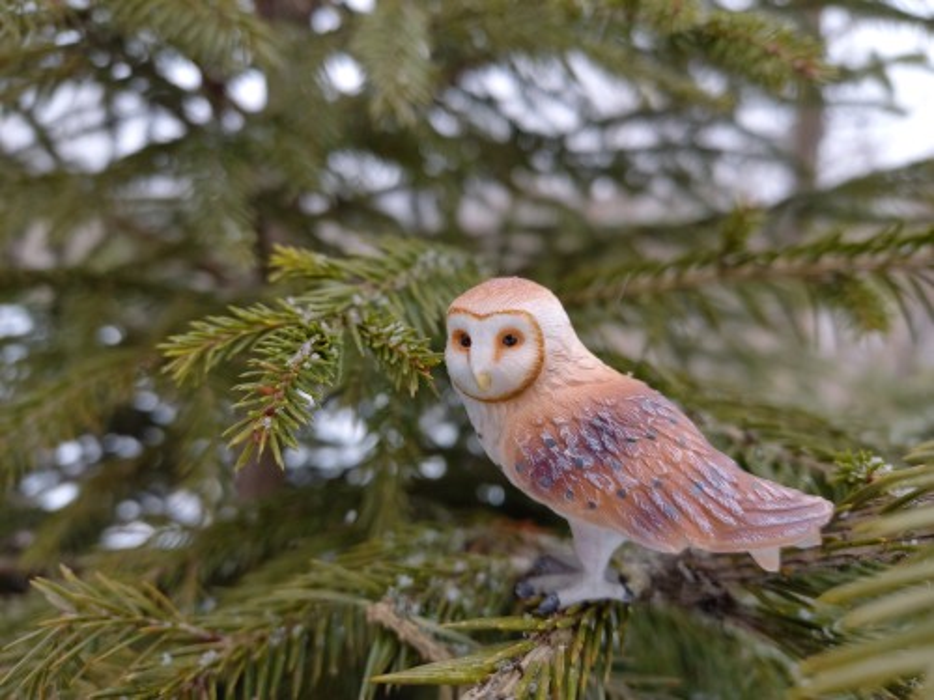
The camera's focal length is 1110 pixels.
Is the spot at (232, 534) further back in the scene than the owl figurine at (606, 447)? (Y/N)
Y
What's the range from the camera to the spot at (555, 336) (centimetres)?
17.7 cm
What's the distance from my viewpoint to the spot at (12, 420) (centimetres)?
21.8 cm
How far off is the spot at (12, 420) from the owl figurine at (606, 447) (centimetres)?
12.0 cm
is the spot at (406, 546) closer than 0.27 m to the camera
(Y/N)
Y
